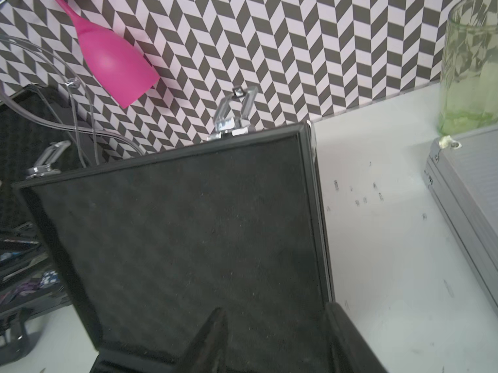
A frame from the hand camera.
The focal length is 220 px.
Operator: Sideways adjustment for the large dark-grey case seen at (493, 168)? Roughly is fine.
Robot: Right 21 centimetres
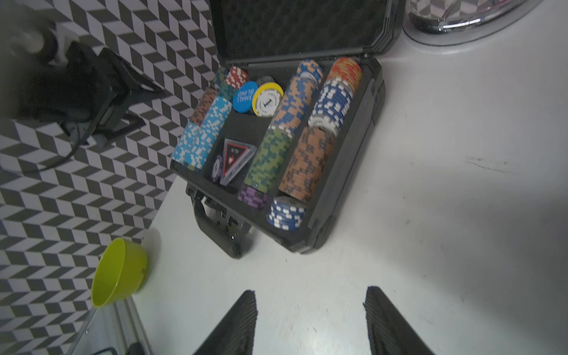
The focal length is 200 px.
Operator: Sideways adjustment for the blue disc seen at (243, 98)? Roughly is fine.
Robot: Left 8 centimetres
